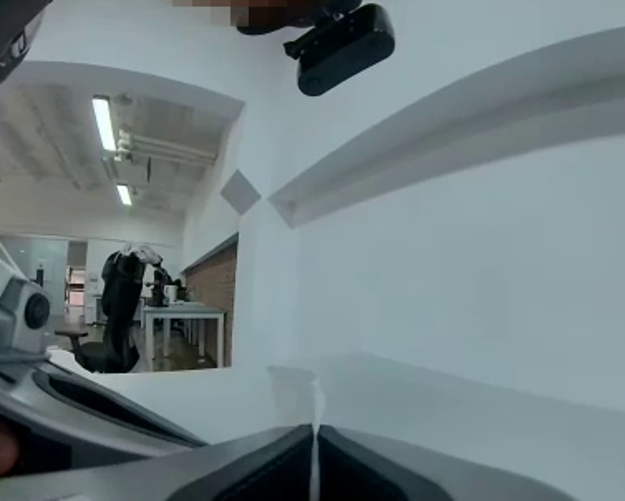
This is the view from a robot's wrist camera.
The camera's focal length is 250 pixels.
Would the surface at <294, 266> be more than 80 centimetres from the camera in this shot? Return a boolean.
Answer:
True
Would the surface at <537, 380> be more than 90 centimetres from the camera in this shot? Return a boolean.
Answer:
False
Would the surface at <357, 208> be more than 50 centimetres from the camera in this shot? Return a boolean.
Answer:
True
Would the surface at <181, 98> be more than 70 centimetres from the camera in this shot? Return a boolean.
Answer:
True
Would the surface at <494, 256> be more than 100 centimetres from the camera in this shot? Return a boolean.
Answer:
False
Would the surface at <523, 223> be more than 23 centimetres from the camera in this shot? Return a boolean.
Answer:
True
